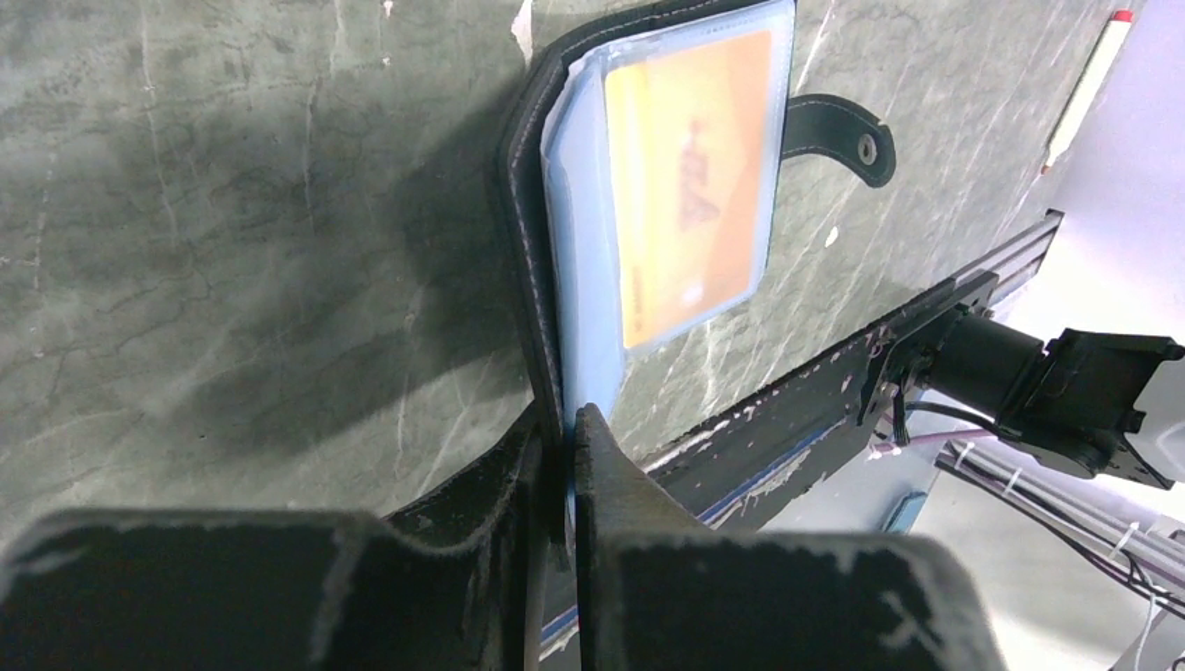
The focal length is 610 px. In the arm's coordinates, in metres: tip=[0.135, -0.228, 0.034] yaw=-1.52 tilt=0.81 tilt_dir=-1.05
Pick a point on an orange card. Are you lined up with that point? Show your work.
Orange card: pixel (692, 182)
Spot straight below the gripper: (494, 358)
Error right in the picture ≈ 0.063 m
Error up in the picture ≈ 0.040 m
Picture right, in the arm's axes = (cos(yaw), sin(yaw)) = (cos(-1.52), sin(-1.52)) = (0.051, -0.999)
Picture up, in the arm's axes = (-sin(yaw), cos(yaw)) = (0.999, 0.051)
Move = error right × picture right + error up × picture up = 0.063 × (0.051, -0.999) + 0.040 × (0.999, 0.051) = (0.043, -0.061) m
Goal = tip + move = (0.135, -0.228) + (0.043, -0.061) = (0.178, -0.289) m
Length of the move = √(0.043² + (-0.061)²) = 0.075 m
Lined up (within 0.02 m)? 0.075 ≥ 0.02, so no
